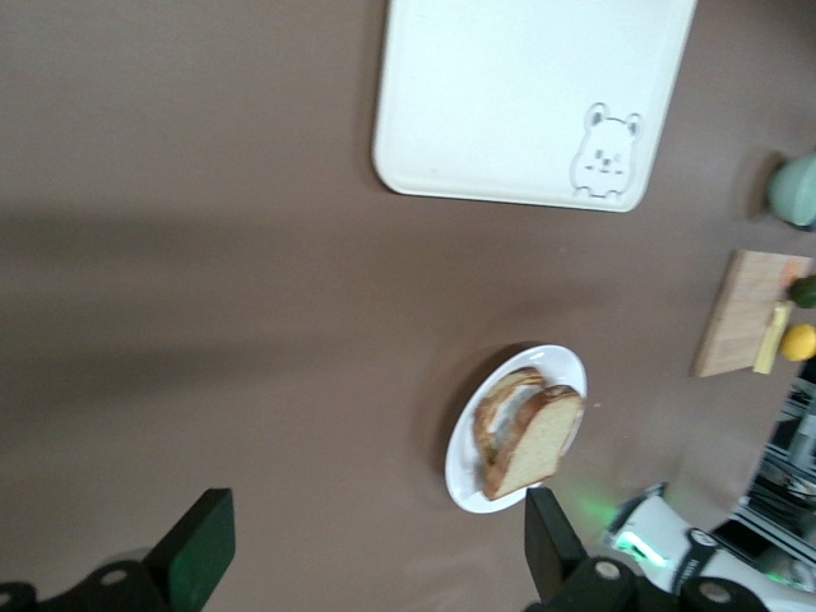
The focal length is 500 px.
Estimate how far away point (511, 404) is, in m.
0.55
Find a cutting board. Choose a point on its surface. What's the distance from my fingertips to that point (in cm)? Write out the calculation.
Where the fingertips would meet: at (381, 498), depth ≈ 16.4 cm
Cutting board: at (757, 279), depth ≈ 90.3 cm
Forward = object depth - fingertip depth = 90.3 - 16.4 = 73.9 cm
Right of the fingertips ≈ 64.8 cm
Down from the fingertips ≈ -12.1 cm
Straight-line distance = √(forward² + right² + down²) = √(73.9² + 64.8² + (-12.1)²) = 99.0 cm
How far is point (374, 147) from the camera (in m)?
0.39
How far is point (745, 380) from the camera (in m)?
1.07
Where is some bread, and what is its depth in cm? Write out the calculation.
Location: (542, 427)
Edges: (503, 495), (569, 387)
Size in the image = √((569 - 503)² + (495 - 387)²) = 127 px
Actual size ≈ 14.6 cm
Distance = focal length × actual size / size in the image = 500 × 14.6 / 127 = 57.5 cm
